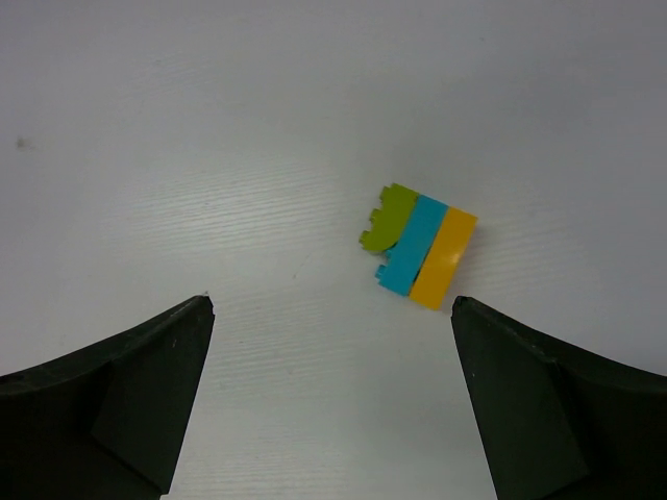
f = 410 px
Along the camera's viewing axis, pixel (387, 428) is 27.9 centimetres out.
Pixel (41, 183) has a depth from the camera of 34.8 centimetres.
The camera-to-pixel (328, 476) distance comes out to 28.4 centimetres.
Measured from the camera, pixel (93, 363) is 8.7 centimetres away.
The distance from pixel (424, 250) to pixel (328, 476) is 17.1 centimetres.
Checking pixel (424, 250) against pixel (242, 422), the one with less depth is pixel (424, 250).
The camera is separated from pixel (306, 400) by 29.1 centimetres.
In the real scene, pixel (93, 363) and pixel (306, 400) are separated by 22.3 centimetres, point to point.
